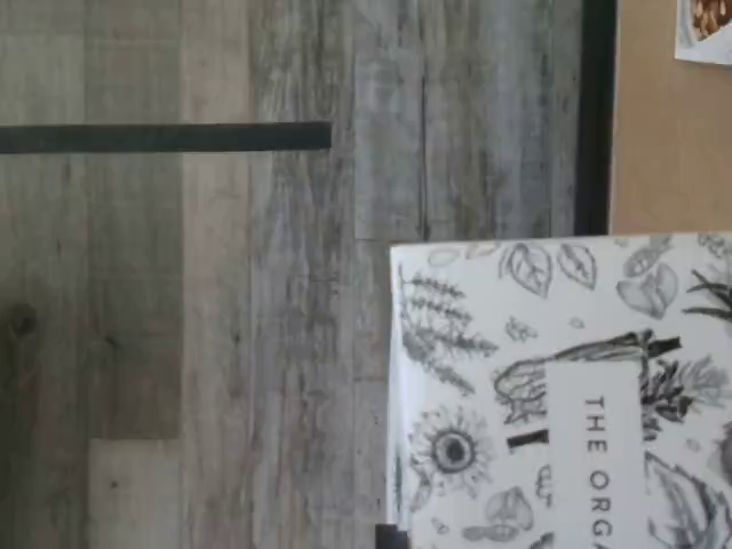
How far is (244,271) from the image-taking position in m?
0.48

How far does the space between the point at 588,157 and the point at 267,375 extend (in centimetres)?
26.5

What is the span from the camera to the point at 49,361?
479 millimetres

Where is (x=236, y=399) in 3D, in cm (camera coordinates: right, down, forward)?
(-9.7, 7.8, 47.9)

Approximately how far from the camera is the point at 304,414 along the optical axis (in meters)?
0.48

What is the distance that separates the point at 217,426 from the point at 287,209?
0.16m

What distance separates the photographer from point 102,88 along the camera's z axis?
0.47 metres

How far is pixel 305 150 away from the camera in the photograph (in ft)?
1.55

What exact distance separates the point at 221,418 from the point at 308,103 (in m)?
0.22

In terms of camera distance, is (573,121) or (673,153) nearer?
(673,153)

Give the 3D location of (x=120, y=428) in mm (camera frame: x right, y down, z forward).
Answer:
(-176, 98, 480)

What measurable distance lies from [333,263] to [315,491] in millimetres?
158

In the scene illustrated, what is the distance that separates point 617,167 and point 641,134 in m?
0.02

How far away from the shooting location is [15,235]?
18.78 inches

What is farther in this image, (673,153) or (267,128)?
(267,128)

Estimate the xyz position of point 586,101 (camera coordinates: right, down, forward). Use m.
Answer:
(0.142, -0.125, 0.467)

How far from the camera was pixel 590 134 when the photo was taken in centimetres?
46.6

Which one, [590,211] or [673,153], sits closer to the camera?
[673,153]

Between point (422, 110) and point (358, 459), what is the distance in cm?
24.4

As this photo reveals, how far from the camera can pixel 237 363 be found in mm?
478

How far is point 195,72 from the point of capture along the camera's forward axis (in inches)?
18.59
